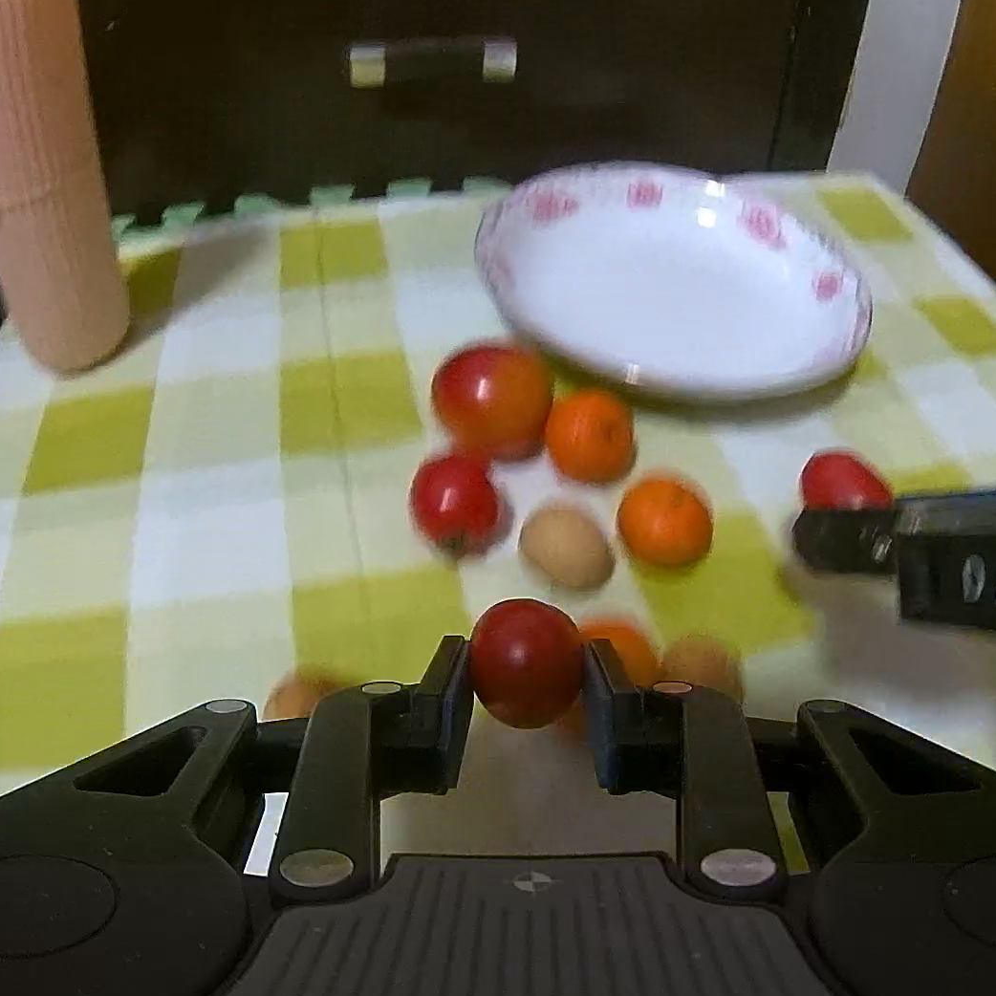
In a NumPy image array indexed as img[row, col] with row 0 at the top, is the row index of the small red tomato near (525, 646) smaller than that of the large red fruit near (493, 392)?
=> No.
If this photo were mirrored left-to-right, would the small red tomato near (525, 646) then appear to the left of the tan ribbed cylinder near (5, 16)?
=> Yes.
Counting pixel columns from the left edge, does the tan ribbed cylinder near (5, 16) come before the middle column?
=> Yes.
